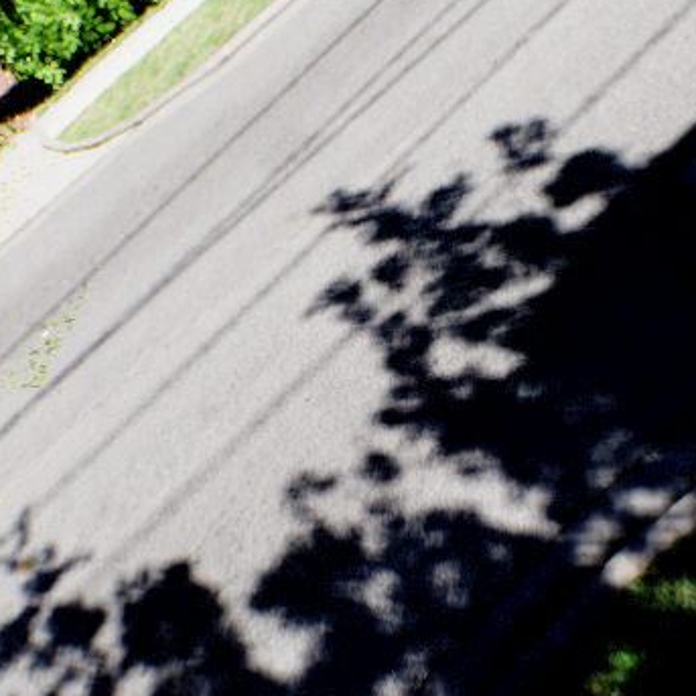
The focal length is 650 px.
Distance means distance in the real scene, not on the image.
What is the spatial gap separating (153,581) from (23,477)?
249cm

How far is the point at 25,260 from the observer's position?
9.67 meters

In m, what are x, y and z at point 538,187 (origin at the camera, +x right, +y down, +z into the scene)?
(1.60, -1.33, 5.23)

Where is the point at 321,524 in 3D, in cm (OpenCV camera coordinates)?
(-17, 127, 474)

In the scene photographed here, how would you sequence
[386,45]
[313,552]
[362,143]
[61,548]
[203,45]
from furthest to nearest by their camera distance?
[203,45]
[386,45]
[362,143]
[61,548]
[313,552]

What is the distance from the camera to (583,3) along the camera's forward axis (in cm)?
607

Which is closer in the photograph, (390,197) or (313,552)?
(313,552)

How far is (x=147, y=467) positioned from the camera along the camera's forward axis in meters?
6.08

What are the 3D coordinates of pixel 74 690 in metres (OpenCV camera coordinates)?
(-2.06, 2.62, 5.24)

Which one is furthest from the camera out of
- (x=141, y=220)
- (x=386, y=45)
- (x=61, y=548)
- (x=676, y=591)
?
(x=141, y=220)

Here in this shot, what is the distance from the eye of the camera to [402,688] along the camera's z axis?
385 centimetres

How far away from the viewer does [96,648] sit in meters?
5.33

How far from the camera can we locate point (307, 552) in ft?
15.4

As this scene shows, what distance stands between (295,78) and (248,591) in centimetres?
626

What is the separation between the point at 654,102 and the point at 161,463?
5.20m

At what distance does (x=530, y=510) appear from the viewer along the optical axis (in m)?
3.97

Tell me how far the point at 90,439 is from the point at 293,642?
11.1ft

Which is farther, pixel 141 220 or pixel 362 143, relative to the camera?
pixel 141 220

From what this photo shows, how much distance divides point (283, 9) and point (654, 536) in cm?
892

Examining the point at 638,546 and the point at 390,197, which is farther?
the point at 390,197

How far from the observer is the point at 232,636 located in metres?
4.69

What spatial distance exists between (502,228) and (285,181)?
2934 mm

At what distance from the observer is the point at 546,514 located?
390 cm
